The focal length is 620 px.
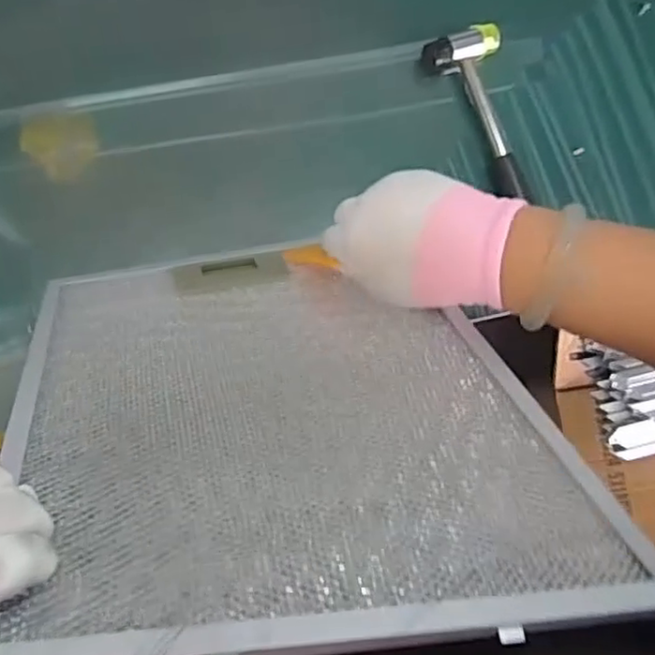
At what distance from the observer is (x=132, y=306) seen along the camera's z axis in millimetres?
425

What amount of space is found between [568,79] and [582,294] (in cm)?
62.0

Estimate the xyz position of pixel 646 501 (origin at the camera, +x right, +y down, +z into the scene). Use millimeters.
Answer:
(432, 243, 919)

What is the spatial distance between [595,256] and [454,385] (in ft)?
0.344

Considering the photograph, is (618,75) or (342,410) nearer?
(342,410)

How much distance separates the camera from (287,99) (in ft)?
2.480

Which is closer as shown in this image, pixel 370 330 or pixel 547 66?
pixel 370 330

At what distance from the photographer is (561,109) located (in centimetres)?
92.0

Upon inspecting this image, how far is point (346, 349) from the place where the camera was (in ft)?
1.301

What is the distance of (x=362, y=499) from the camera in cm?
31.5

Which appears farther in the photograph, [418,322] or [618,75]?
[618,75]

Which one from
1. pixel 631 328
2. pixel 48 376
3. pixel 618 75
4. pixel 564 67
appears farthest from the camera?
pixel 564 67

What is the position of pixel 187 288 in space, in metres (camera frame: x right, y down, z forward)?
(-0.105, -0.028, 0.451)

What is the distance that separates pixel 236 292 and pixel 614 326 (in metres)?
0.240

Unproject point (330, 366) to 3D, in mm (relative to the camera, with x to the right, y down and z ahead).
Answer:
(0, 25, 383)

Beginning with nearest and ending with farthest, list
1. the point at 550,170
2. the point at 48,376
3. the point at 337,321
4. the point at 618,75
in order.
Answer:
the point at 48,376, the point at 337,321, the point at 618,75, the point at 550,170

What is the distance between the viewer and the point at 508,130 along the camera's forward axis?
1009mm

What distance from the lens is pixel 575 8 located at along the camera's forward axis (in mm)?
840

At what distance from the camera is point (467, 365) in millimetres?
389

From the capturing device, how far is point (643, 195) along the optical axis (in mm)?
828

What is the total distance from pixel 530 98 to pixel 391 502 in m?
0.811

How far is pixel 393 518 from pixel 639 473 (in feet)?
2.401

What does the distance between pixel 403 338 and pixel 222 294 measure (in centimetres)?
13.3
